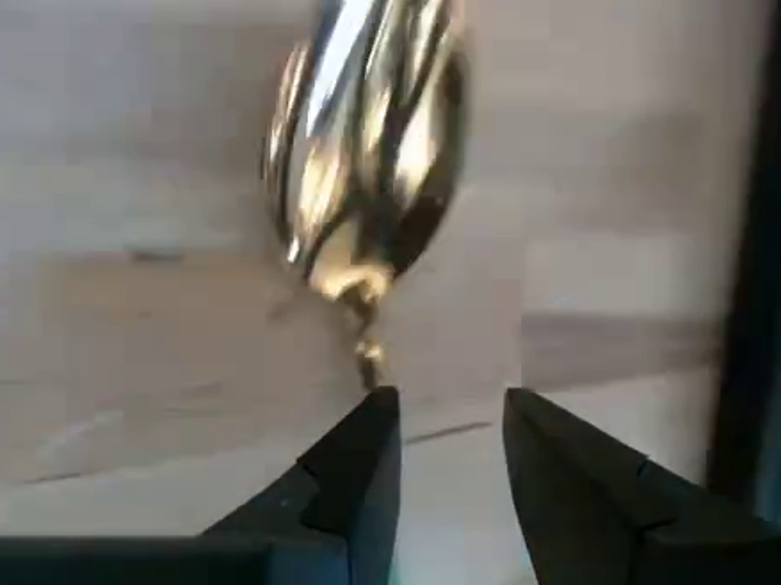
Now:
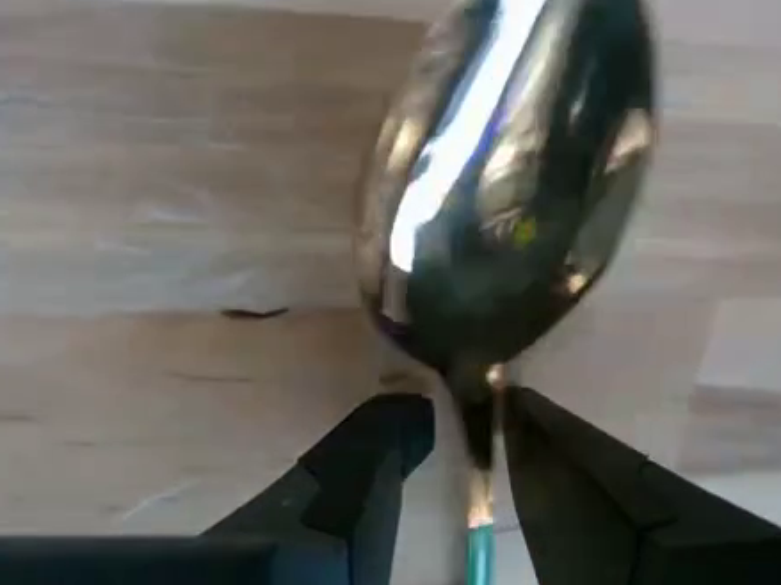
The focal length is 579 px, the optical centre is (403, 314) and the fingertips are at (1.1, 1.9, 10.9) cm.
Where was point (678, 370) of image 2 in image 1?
[509, 300]
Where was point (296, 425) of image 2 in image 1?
[199, 353]
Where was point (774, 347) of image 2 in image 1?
[579, 278]
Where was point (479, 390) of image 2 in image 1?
[360, 318]
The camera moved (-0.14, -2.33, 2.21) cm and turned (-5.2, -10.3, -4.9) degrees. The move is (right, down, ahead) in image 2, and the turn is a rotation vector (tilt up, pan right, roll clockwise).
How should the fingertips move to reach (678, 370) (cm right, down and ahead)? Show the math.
Match in image 1: (509, 300)
Lens distortion: small
With the camera's turn undone = (509, 300) rotated by (5.2, 10.3, 4.9) degrees = (626, 259)
Shift in y = 259 − 370 = -111 px
Pixels from centre = 259 − 314 = -55 px
Depth = (focal length × move down − pixels from centre × move ahead) / shift = (579 × (-2.33) − (-55) × 2.21) / (-111) = (-1349.07 − (-121.55)) / (-111) = -1227.52 / (-111) = 11.1 cm
Right of the camera = (x − centre x) × depth / focal length = (678 − 403) × 11.1 / 579 = 5.3 cm
Down from the camera = (y − centre y) × depth / focal length = (370 − 314) × 11.1 / 579 = 1.1 cm
Offset = (right, down, depth) − fingertips = (5.3, 1.1, 11.1) − (1.1, 1.9, 10.9) = (4.2, -0.8, 0.2) cm
Is that point where the fingertips would close? maybe
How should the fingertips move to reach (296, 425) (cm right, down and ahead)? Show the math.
Match in image 1: (199, 353)
Lens distortion: small
With the camera's turn undone = (199, 353) rotated by (5.2, 10.3, 4.9) degrees = (310, 287)
Shift in y = 287 − 425 = -138 px
Pixels from centre = 287 − 314 = -27 px
Depth = (focal length × move down − pixels from centre × move ahead) / shift = (579 × (-2.33) − (-27) × 2.21) / (-138) = (-1349.07 − (-59.67)) / (-138) = -1289.4 / (-138) = 9.3 cm
Right of the camera = (x − centre x) × depth / focal length = (296 − 403) × 9.3 / 579 = -1.7 cm
Down from the camera = (y − centre y) × depth / focal length = (425 − 314) × 9.3 / 579 = 1.8 cm
Offset = (right, down, depth) − fingertips = (-1.7, 1.8, 9.3) − (1.1, 1.9, 10.9) = (-2.8, -0.1, -1.6) cm
Is that point where the fingertips would close? maybe
